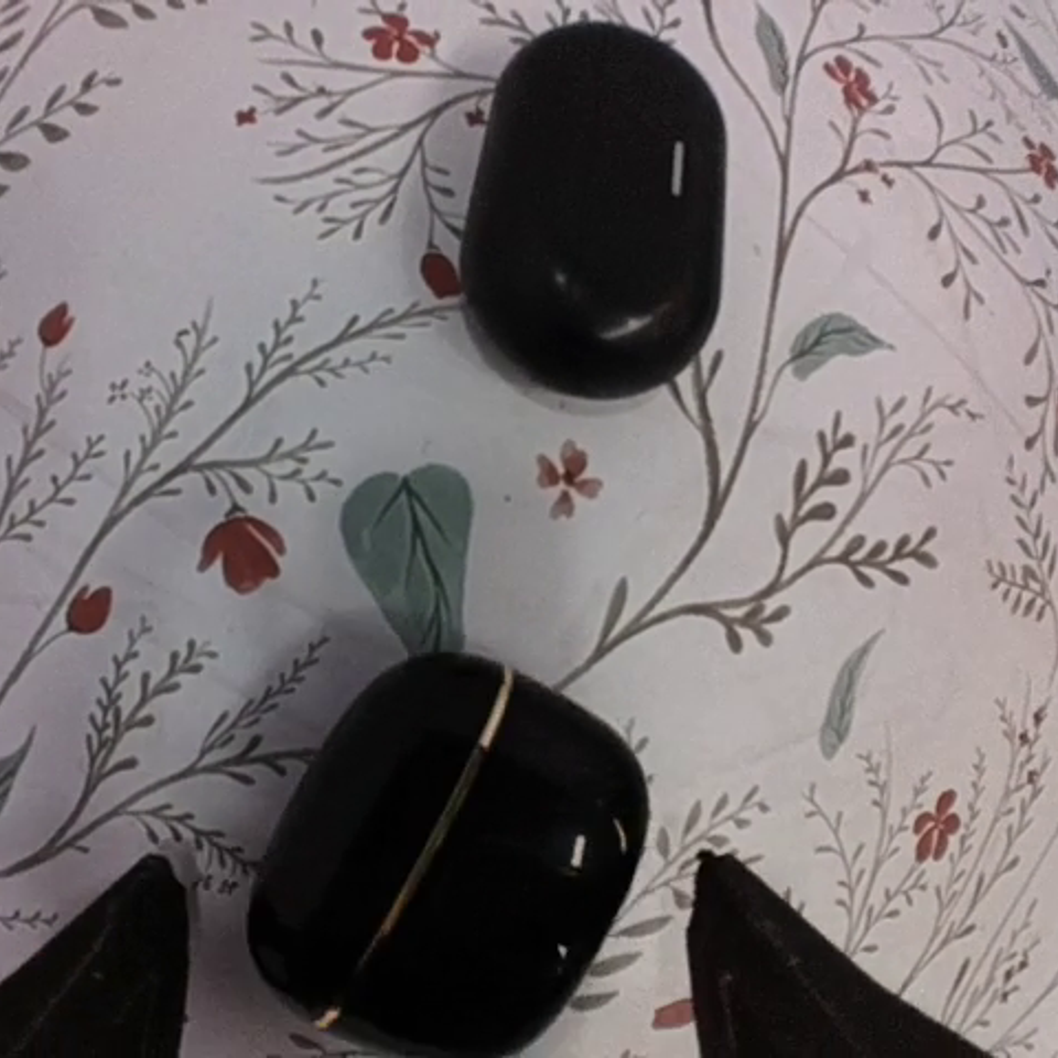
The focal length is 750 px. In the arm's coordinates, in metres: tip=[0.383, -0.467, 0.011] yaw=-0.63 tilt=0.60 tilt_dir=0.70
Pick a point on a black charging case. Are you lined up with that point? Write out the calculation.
Black charging case: pixel (446, 876)
Where the gripper would land if lowered vertically: (439, 899)
Offset right in the image: about -0.002 m
Offset up in the image: about 0.010 m
Image right, in the arm's axes = (cos(yaw), sin(yaw)) = (cos(-0.63), sin(-0.63)) = (0.808, -0.589)
Image up, in the arm's axes = (-sin(yaw), cos(yaw)) = (0.589, 0.808)
Move = offset right * image right + offset up * image up = -0.002 * (0.808, -0.589) + 0.010 * (0.589, 0.808) = (0.004, 0.009) m
Target = tip + move = (0.383, -0.467) + (0.004, 0.009) = (0.387, -0.458) m
Distance to move = sqrt(0.004^2 + 0.009^2) = 0.010 m
Lined up (within 0.02 m)? 0.010 < 0.02, so yes
